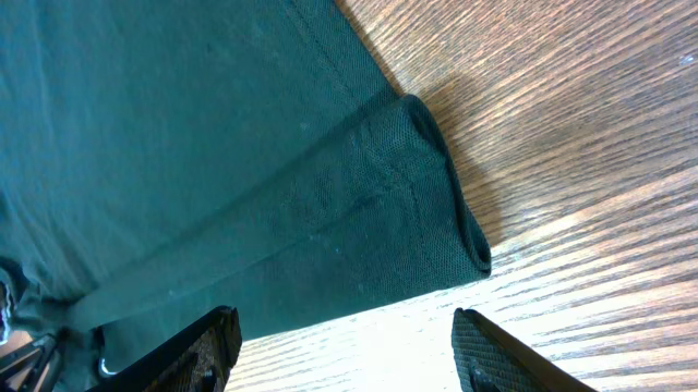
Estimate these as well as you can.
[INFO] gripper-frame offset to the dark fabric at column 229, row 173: left 6.3 centimeters; up 0.2 centimeters; forward 10.6 centimeters
